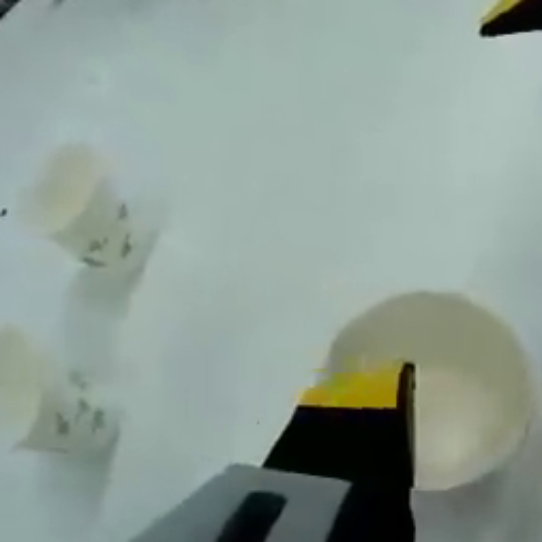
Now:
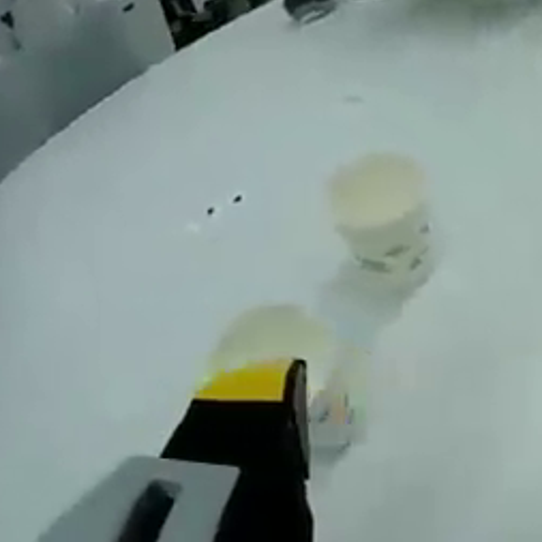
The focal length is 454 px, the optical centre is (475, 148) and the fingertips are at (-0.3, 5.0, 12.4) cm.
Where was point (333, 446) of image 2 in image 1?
[94, 456]
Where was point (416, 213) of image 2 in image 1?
[100, 203]
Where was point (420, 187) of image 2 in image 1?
[99, 176]
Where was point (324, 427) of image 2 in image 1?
[72, 438]
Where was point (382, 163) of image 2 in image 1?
[67, 158]
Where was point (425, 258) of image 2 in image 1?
[133, 243]
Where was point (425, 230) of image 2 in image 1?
[123, 216]
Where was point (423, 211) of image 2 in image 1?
[109, 198]
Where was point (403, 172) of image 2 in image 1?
[90, 160]
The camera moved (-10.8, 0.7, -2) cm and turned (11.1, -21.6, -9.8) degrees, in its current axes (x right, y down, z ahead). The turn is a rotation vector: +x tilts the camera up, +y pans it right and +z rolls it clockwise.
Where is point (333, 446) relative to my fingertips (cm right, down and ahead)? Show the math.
In image 1: (94, 456)
Lens distortion: too large to triangulate
Estimated depth ≈ 22.0 cm
Right of the camera ≈ -8.5 cm
Down from the camera ≈ 18.0 cm
From the fingertips = (right, down, depth) − fingertips = (-8.5, 18.0, 22.0) − (-0.3, 5.0, 12.4) = (-8.2, 13.0, 9.6) cm
Between the fingers? no
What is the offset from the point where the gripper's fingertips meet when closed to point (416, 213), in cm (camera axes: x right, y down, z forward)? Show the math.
In image 1: (100, 203)
Lens distortion: too large to triangulate
Estimated depth ≈ 29.2 cm
Right of the camera = (x − centre x) × depth ÷ focal length = (416 − 475) × 29.2 ÷ 454 = -3.8 cm
Down from the camera = (y − centre y) × depth ÷ focal length = (213 − 148) × 29.2 ÷ 454 = 4.2 cm
From the fingertips = (right, down, depth) − fingertips = (-3.8, 4.2, 29.2) − (-0.3, 5.0, 12.4) = (-3.5, -0.8, 16.8) cm
Between the fingers? no
